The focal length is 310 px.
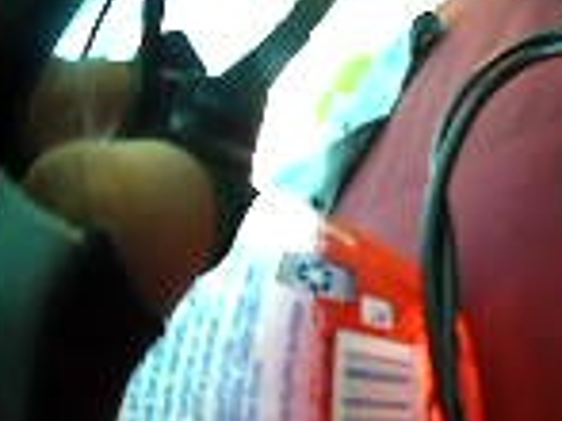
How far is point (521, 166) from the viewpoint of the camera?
86mm

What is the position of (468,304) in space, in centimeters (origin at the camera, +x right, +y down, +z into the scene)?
(6.0, 3.1, 8.6)

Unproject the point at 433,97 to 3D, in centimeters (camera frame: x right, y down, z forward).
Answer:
(9.8, -8.4, 20.1)

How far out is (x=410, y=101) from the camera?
244mm

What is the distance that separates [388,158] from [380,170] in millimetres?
11

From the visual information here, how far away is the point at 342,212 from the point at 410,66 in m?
0.16

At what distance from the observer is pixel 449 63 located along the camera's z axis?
0.684 feet

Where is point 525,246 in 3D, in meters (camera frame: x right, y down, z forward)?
(0.070, 0.009, 0.071)

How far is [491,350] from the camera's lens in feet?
0.23

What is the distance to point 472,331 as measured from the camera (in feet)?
0.26

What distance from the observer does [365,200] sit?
0.772 feet

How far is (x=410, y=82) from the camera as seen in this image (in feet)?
0.90

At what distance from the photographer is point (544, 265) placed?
0.06 meters

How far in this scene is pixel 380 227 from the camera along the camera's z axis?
0.618 feet
